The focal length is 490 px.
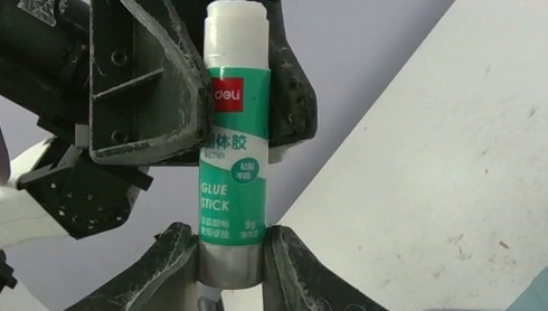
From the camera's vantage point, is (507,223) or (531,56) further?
(531,56)

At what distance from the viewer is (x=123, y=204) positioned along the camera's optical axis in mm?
304

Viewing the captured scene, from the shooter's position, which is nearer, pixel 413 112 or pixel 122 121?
pixel 122 121

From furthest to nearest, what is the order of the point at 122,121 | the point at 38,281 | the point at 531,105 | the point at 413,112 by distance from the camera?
the point at 38,281
the point at 413,112
the point at 531,105
the point at 122,121

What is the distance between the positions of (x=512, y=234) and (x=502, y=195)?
4.9cm

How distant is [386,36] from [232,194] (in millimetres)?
750

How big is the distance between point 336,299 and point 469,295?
1.335 feet

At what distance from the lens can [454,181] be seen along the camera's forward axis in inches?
21.60

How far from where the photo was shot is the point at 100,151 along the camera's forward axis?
169 mm

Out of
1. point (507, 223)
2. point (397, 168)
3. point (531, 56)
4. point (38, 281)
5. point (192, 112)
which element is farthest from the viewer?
point (38, 281)

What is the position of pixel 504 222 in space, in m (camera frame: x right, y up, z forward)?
(0.214, -0.062, 0.462)

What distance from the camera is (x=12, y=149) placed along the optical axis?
0.731 metres

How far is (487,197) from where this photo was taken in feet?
1.634

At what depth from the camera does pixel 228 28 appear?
0.128 m

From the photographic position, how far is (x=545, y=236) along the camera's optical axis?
42.0 cm

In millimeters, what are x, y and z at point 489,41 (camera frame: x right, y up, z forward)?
(278, 147, 655)

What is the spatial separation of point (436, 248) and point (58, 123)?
0.389 m

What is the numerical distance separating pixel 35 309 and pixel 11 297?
0.029 metres

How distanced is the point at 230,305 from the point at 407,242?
361 mm

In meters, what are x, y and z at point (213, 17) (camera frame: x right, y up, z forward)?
(-0.016, 0.037, 0.129)

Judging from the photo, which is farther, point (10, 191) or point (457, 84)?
point (457, 84)

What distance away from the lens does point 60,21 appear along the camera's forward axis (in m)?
0.249

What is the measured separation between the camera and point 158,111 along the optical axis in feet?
0.496
